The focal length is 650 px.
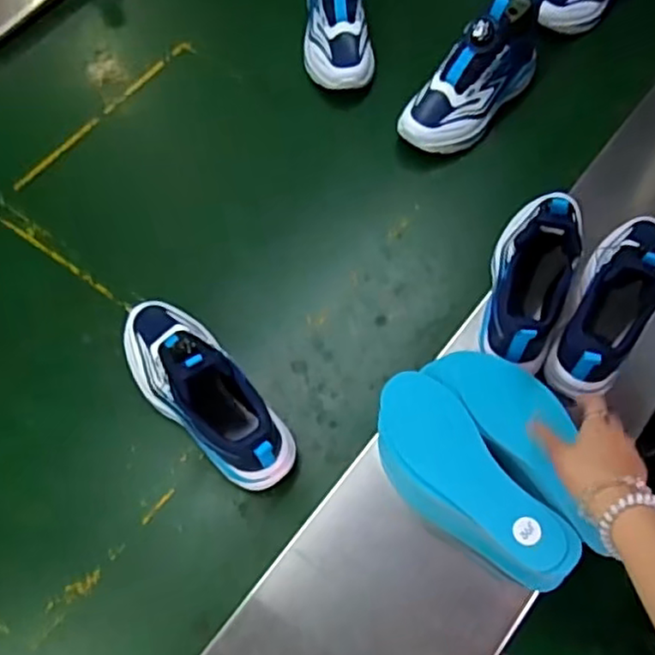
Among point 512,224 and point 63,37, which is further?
point 63,37

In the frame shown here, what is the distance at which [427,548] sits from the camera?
25.42 inches

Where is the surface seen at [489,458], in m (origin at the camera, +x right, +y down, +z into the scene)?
(0.162, 0.131, 0.626)

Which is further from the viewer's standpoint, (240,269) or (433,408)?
(240,269)

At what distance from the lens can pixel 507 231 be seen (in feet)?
2.59

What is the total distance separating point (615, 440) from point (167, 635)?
0.49 meters

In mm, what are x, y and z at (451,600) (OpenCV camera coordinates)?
(128, 281, 625)

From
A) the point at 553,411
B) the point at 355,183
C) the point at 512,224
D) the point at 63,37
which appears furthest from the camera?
the point at 63,37

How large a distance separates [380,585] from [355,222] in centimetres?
46.8

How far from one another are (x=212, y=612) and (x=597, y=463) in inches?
16.56

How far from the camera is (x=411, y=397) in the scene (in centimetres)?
66.0

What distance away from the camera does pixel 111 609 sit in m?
0.66

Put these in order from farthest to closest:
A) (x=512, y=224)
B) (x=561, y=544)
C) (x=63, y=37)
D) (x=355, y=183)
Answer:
(x=63, y=37)
(x=355, y=183)
(x=512, y=224)
(x=561, y=544)

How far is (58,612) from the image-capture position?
2.165 feet

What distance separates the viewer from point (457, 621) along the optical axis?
61.8 cm

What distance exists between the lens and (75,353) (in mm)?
788

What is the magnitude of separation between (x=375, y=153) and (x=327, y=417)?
38.9cm

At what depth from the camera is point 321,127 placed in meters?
0.96

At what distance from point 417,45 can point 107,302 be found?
0.58m

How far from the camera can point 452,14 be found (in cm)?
104.0

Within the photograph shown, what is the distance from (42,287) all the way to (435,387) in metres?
0.51

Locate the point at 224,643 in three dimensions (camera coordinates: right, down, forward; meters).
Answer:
(-0.102, 0.314, 0.609)

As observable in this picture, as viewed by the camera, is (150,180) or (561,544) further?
(150,180)
